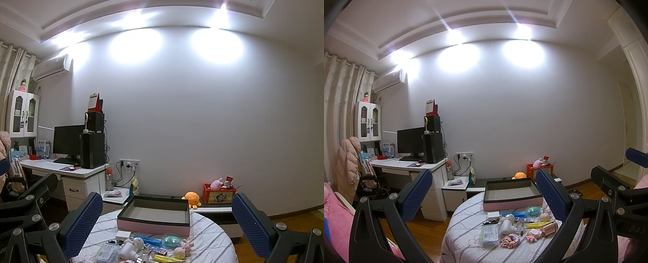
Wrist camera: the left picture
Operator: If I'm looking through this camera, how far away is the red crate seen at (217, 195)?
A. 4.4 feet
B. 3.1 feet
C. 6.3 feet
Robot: A
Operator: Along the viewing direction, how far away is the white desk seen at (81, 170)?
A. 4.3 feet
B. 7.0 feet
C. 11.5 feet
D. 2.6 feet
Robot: A
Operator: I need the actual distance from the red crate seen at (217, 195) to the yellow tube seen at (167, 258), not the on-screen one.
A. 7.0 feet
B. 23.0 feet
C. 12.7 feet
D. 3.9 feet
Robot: D
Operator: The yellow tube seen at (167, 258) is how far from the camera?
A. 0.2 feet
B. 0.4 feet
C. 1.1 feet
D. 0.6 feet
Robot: C
